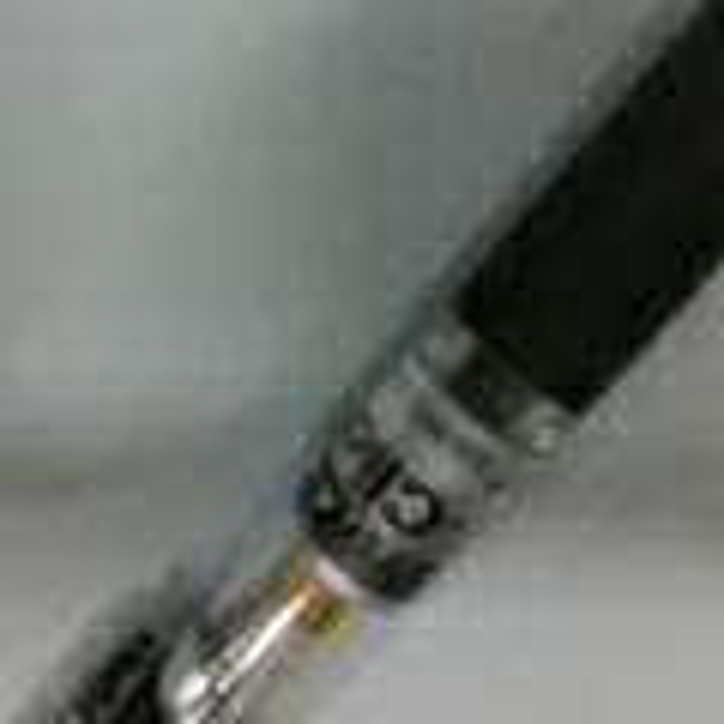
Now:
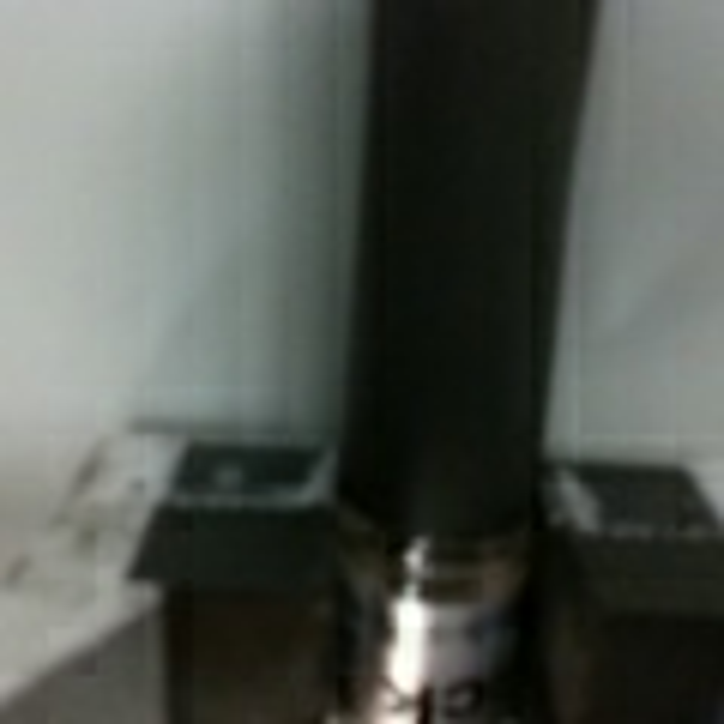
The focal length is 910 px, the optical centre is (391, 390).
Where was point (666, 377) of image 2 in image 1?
out of view
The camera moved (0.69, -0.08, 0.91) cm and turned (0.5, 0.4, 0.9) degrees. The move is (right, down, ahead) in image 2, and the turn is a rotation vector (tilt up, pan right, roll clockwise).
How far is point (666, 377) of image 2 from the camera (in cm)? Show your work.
Match in image 1: out of view, so can't triangulate
Depth ≈ 6.0 cm
